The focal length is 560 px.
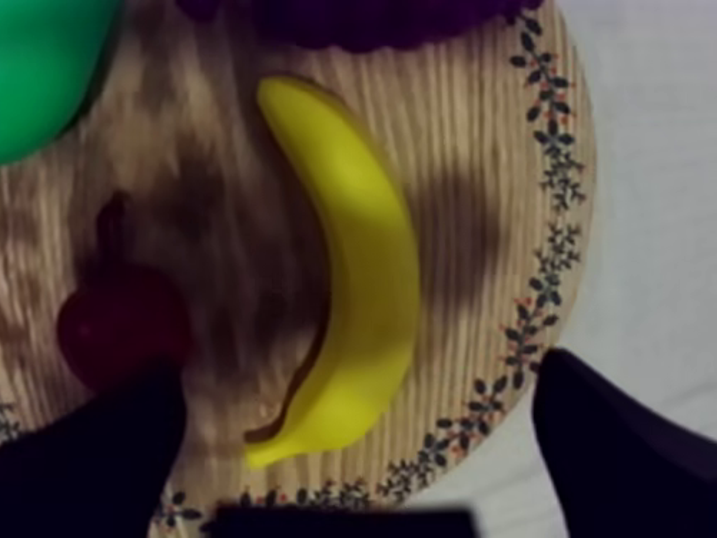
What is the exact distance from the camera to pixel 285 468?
0.725ft

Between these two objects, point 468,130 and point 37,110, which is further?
point 468,130

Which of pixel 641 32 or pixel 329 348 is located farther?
pixel 641 32

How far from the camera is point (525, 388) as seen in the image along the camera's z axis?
0.236 metres

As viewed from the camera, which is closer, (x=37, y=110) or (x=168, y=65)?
(x=37, y=110)

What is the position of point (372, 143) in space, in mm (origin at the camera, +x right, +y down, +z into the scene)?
(5, -41, 179)

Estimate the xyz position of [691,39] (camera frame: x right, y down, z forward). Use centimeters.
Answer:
(17.2, -12.1, 23.4)

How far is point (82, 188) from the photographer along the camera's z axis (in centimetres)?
18.3

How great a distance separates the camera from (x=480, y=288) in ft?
0.735

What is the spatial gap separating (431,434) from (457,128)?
0.129 metres

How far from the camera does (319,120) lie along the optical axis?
17.3cm

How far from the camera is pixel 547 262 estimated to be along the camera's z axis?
226 mm

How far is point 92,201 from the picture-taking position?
0.185m

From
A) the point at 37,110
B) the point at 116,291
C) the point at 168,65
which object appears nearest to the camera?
the point at 37,110

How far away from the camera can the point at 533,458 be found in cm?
26.5

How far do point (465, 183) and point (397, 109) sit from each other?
1.59 inches

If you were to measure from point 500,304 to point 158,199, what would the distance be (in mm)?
142

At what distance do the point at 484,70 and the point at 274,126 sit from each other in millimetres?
87

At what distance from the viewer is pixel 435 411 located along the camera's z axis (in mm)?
230

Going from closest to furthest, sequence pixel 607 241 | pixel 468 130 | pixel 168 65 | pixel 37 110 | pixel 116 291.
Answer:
pixel 37 110, pixel 116 291, pixel 168 65, pixel 468 130, pixel 607 241

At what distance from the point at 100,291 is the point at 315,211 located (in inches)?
3.32

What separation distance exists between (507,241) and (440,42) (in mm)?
84

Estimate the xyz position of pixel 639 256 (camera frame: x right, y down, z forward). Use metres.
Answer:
(0.140, -0.006, 0.254)
